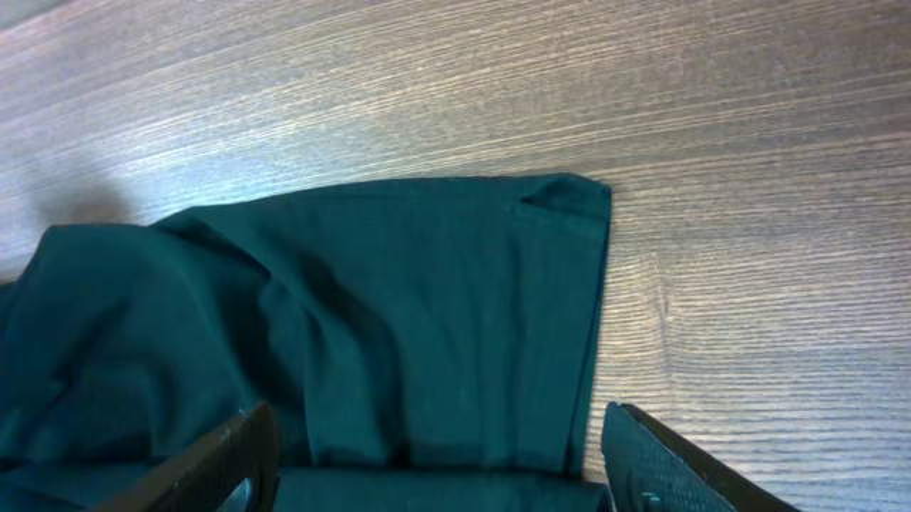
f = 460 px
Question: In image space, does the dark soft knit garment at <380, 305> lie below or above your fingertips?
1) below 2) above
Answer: 2

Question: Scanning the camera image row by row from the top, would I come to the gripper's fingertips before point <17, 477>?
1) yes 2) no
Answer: 1

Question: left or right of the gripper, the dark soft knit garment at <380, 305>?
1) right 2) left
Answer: 2

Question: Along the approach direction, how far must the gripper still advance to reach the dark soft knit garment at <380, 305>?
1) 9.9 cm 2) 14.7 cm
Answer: 2

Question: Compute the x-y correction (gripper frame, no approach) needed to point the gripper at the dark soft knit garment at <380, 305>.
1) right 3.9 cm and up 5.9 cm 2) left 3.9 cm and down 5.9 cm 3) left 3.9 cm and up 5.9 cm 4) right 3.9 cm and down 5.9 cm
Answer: 2

